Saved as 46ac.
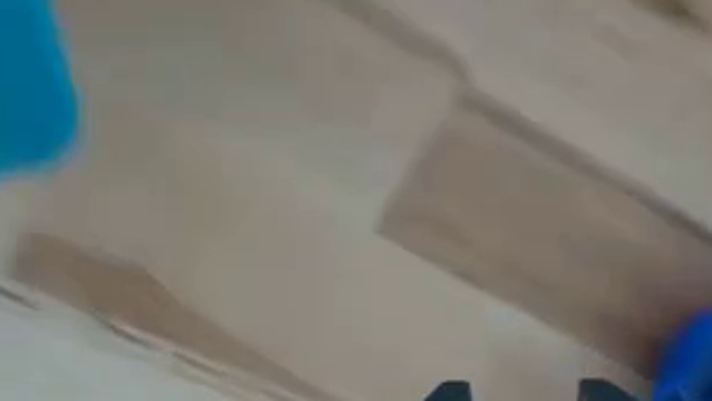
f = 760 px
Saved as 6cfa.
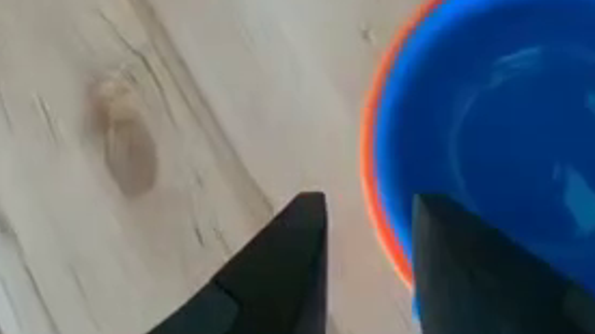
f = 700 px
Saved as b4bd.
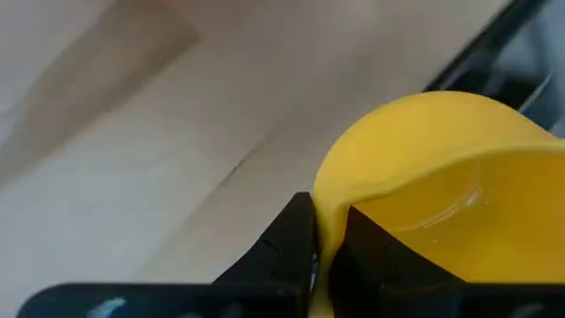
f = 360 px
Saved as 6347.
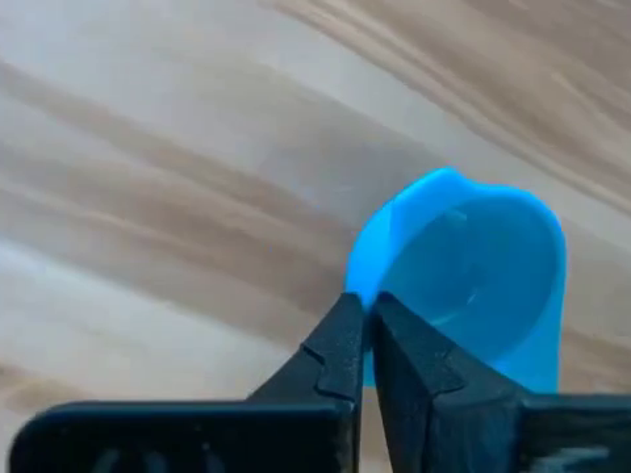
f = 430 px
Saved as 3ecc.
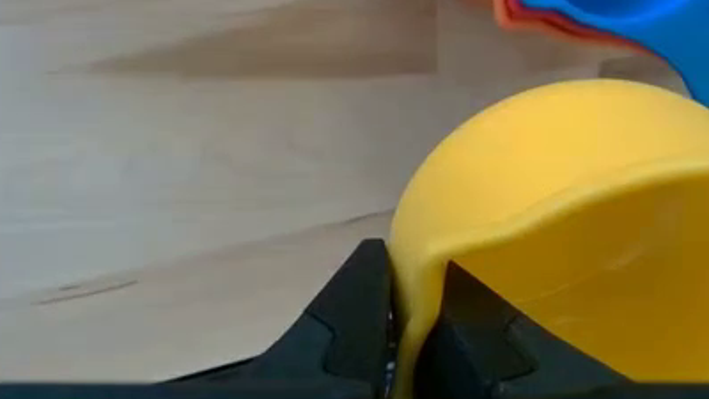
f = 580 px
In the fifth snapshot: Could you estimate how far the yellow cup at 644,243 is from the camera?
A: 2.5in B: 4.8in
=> B
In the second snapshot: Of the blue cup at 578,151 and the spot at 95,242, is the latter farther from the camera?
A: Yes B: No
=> A
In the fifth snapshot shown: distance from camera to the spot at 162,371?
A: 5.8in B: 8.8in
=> B
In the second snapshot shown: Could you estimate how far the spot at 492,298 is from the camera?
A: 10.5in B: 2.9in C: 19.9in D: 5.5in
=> B
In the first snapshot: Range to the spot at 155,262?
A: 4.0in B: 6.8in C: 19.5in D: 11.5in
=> B
